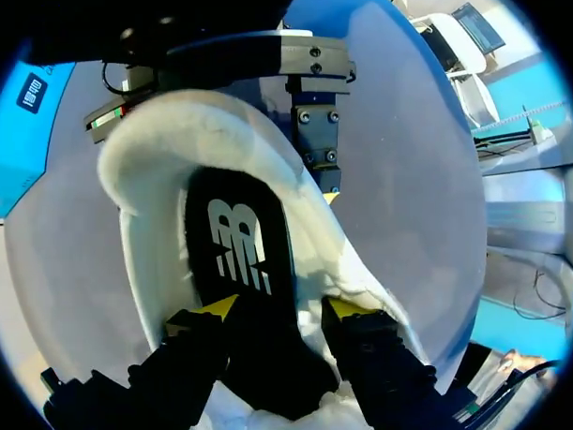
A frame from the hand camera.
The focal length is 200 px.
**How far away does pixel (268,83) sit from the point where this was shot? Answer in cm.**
15 cm

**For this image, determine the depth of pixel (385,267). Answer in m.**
0.17 m

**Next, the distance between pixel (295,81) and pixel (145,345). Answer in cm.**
24 cm

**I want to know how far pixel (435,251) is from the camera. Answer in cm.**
18 cm

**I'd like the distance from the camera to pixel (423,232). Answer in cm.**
18 cm

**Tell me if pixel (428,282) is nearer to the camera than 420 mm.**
Yes

